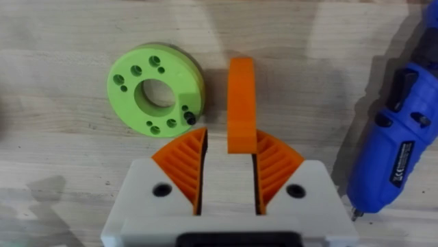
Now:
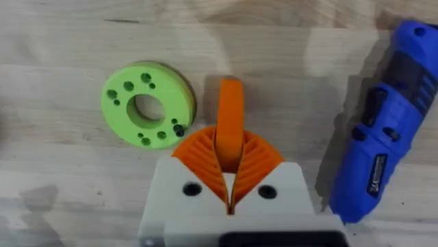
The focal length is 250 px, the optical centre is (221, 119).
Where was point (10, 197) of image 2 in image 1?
[17, 188]
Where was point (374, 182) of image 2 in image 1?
[398, 171]
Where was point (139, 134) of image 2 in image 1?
[147, 123]
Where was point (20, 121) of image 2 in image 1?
[24, 109]
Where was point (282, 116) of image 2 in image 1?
[299, 101]
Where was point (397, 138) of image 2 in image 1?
[426, 123]
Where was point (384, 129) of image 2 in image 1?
[412, 114]
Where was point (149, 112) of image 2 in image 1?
[158, 98]
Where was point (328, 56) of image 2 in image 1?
[351, 35]
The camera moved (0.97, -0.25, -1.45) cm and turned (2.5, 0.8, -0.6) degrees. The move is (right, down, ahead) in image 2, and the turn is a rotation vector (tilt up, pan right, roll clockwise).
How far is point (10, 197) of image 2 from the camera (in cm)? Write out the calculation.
Match in image 1: (17, 188)
Lens distortion: small
Without the rotation = (17, 188) rotated by (-2.5, -0.8, 0.6) degrees = (8, 199)
Disparity in x = 8 - 10 = -2 px, too small to triangulate
Estimated depth ≈ 33.6 cm
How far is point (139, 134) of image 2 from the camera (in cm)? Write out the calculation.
Match in image 1: (147, 123)
Lens distortion: small
Without the rotation = (147, 123) rotated by (-2.5, -0.8, 0.6) degrees = (143, 133)
Disparity in x = 143 - 139 = 4 px, too small to triangulate
Estimated depth ≈ 25.9 cm
